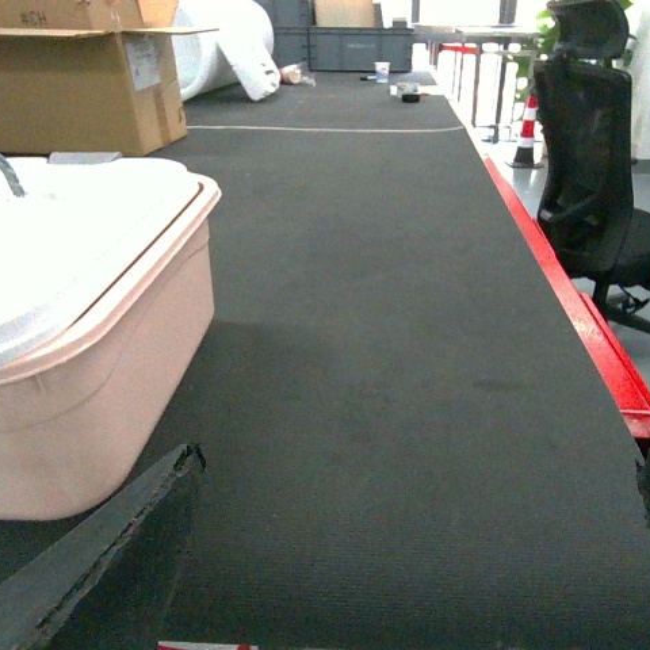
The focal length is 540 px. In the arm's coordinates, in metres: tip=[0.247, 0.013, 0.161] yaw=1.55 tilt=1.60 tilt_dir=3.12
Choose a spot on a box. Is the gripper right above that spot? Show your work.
Box: at (50, 393)
Where the gripper would land: below the picture
Offset right in the picture ≈ -0.179 m
Offset up in the picture ≈ 0.154 m
Picture right, in the arm's axes = (cos(yaw), sin(yaw)) = (cos(1.55), sin(1.55)) = (0.021, 1.000)
Picture up, in the arm's axes = (-sin(yaw), cos(yaw)) = (-1.000, 0.021)
Move = offset right · picture right + offset up · picture up = -0.179 · (0.021, 1.000) + 0.154 · (-1.000, 0.021) = (-0.158, -0.176) m
Goal = tip + move = (0.247, 0.013) + (-0.158, -0.176) = (0.089, -0.163) m
Length of the move = √((-0.158)² + (-0.176)²) = 0.237 m
Lined up (within 0.02 m)? 0.237 ≥ 0.02, so no
